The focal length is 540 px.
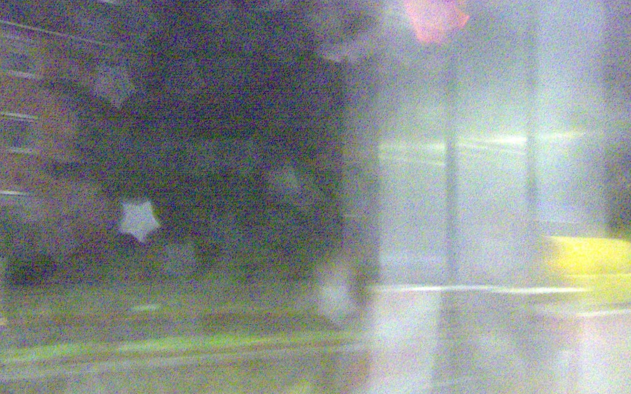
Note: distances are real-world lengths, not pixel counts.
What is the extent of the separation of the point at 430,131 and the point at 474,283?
35.7 inches

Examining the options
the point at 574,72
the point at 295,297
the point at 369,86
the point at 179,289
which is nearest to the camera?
the point at 574,72

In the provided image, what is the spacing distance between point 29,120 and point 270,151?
1026 centimetres

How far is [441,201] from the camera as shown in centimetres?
332

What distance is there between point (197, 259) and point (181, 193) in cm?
169

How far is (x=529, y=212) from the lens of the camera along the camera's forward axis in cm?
293

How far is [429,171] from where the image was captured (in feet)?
11.1

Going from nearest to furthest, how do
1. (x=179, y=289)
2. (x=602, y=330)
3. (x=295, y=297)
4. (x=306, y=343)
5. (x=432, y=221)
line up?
(x=602, y=330) → (x=432, y=221) → (x=306, y=343) → (x=179, y=289) → (x=295, y=297)

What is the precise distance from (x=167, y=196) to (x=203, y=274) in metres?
2.18

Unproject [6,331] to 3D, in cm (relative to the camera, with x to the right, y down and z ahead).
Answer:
(-523, 217, 840)

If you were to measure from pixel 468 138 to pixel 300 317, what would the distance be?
844cm

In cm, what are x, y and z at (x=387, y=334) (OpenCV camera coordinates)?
(46, 85, 351)

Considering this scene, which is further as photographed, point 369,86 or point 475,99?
point 369,86

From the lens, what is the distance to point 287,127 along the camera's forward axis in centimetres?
1574

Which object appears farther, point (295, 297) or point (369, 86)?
point (295, 297)

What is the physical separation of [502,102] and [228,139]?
11998 millimetres

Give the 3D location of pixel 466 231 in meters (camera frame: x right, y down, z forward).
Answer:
(0.83, 0.20, 3.19)

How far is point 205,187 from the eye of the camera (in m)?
13.4

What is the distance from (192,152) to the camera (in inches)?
549

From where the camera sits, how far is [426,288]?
3.31m

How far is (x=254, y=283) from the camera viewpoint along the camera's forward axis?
12140mm

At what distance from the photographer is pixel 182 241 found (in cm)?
1533

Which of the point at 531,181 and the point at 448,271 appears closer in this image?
the point at 531,181
